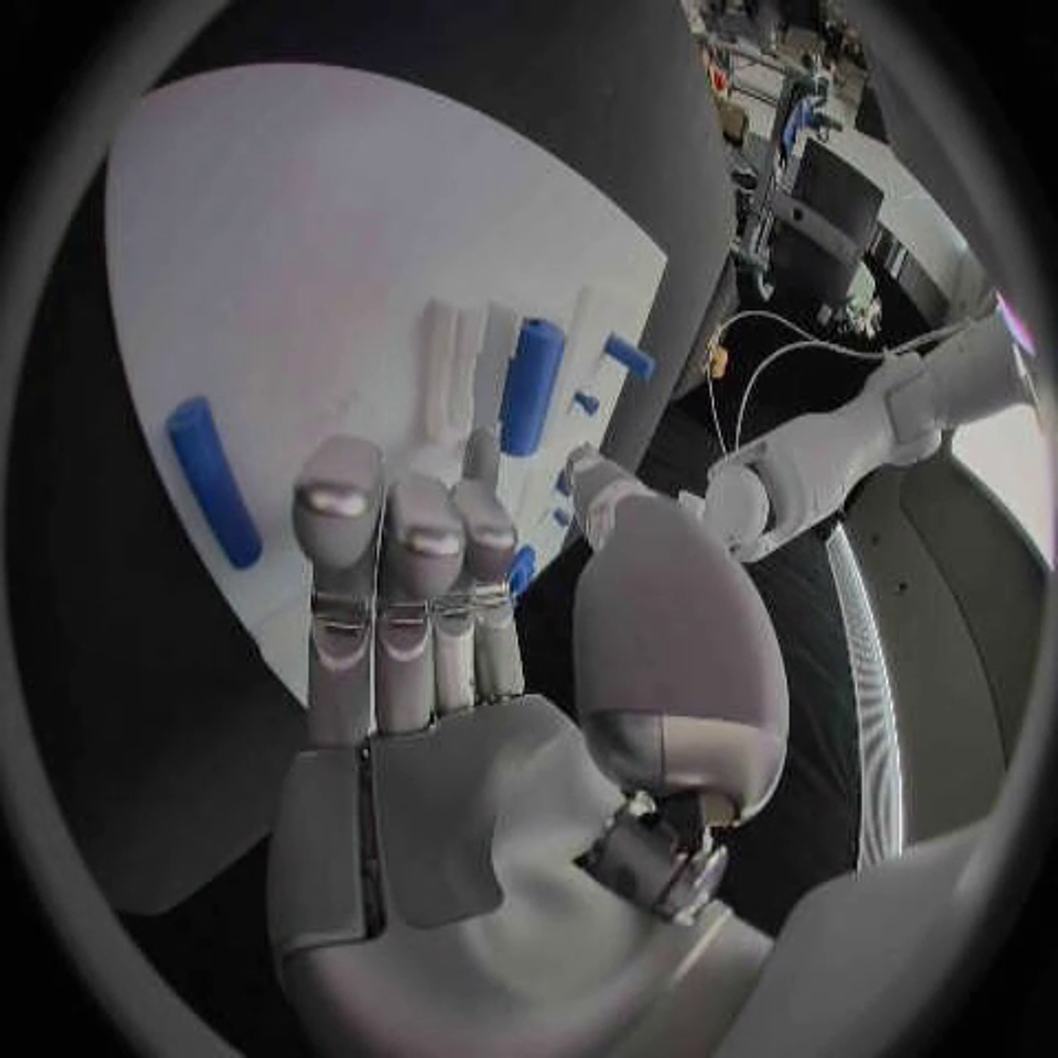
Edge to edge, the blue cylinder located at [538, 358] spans 1.0 inches.
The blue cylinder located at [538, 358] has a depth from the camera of 5.2 inches.
